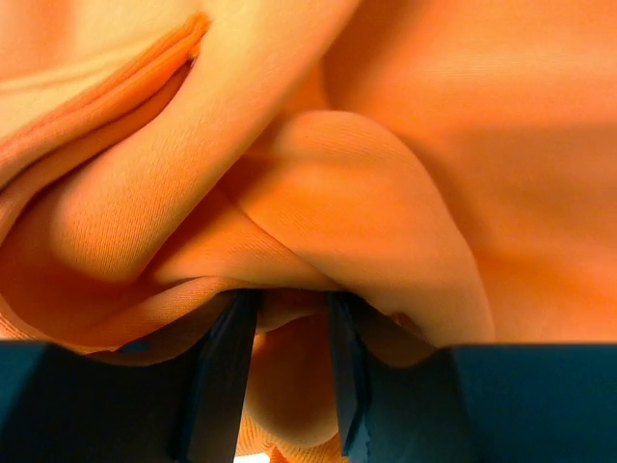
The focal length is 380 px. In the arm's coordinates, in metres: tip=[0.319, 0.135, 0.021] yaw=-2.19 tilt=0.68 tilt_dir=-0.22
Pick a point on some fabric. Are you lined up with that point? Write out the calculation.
Fabric: at (406, 154)
Spot straight below the gripper: (292, 279)
Error right in the picture ≈ 0.041 m
Error up in the picture ≈ 0.050 m
Picture right, in the arm's axes = (cos(yaw), sin(yaw)) = (cos(-2.19), sin(-2.19)) = (-0.580, -0.814)
Picture up, in the arm's axes = (-sin(yaw), cos(yaw)) = (0.814, -0.580)
Move = error right × picture right + error up × picture up = 0.041 × (-0.580, -0.814) + 0.050 × (0.814, -0.580) = (0.017, -0.062) m
Target = tip + move = (0.319, 0.135) + (0.017, -0.062) = (0.336, 0.073) m
Distance to move = √(0.017² + (-0.062)²) = 0.064 m
Lined up (within 0.02 m)? 0.064 ≥ 0.02, so no
